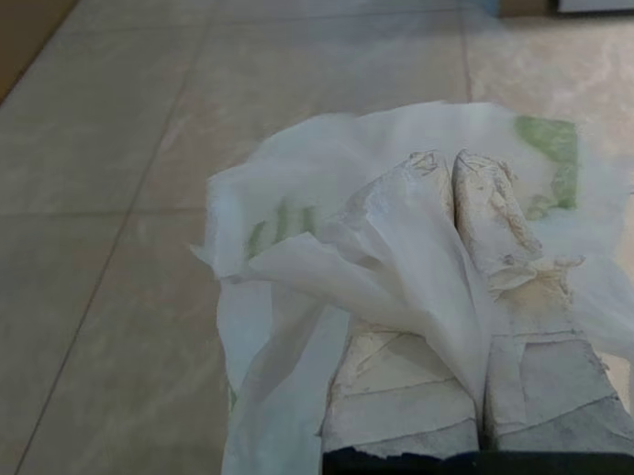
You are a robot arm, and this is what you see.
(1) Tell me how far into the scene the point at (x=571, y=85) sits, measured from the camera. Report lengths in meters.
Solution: 1.102
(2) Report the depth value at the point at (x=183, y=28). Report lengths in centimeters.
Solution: 147.2
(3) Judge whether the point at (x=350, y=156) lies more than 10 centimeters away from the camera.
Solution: yes
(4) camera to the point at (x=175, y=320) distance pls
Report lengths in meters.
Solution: 0.914
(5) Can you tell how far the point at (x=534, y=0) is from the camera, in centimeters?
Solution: 125.3
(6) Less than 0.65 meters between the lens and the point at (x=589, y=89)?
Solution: no
